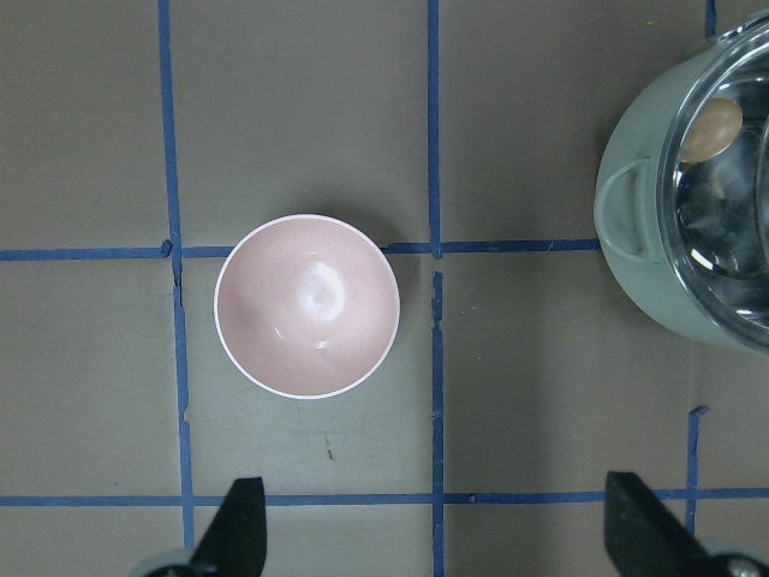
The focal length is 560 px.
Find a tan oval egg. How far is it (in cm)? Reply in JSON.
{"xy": [716, 126], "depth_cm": 42.7}
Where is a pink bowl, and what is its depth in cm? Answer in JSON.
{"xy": [308, 305], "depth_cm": 50.7}
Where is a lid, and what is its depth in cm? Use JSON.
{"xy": [714, 167], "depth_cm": 46.2}
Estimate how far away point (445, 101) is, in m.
0.497
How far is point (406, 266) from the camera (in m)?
0.511
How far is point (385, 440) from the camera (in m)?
0.526
